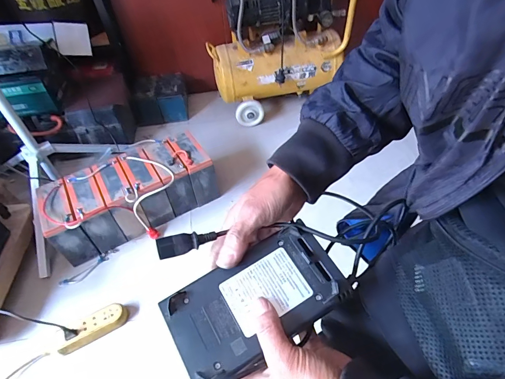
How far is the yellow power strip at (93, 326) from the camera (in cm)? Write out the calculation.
Edges: (56, 351), (128, 310)
True span ≈ 19.9 cm
Apparent span = sqrt((128 - 56)^2 + (351 - 310)^2) = 83 px
Focal length ≈ 320 px
Depth = focal length * true span / apparent span = 320 * 19.9 / 83 = 76.7 cm
